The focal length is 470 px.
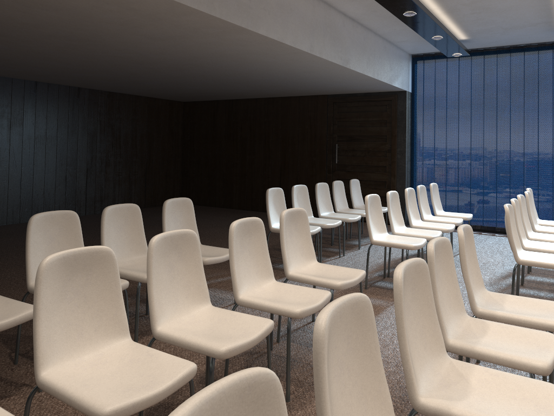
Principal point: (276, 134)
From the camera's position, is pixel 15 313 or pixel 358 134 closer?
pixel 15 313

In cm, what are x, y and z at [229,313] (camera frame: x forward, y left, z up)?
(249, 25, -94)

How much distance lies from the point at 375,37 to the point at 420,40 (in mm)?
895

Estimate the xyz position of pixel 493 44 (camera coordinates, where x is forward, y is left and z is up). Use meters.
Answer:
(7.88, -3.59, 1.49)

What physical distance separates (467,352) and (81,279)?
1.73 metres

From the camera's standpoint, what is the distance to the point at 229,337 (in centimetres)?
221

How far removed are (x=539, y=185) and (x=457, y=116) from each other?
5.62 feet

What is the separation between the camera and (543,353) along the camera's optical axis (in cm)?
208

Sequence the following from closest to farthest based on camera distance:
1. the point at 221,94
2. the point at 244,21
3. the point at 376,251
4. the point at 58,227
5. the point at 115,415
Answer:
the point at 115,415
the point at 58,227
the point at 244,21
the point at 376,251
the point at 221,94

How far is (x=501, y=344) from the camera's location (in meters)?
2.20

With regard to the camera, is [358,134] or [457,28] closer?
[457,28]

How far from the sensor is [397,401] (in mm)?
2542

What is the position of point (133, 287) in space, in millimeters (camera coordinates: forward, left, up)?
(4509, 1361, -1455)

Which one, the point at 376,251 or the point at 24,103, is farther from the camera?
the point at 24,103

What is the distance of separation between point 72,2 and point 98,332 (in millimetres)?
2676

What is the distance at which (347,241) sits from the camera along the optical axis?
7.06 metres

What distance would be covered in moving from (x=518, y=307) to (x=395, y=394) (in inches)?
34.2

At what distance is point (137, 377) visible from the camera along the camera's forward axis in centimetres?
182

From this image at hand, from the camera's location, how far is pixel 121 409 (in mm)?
1585

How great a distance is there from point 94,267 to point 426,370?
4.73 feet

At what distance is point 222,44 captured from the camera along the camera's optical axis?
5.10m

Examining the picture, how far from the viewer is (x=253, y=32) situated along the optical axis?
4.58 metres

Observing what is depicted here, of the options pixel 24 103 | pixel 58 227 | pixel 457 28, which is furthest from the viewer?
pixel 24 103
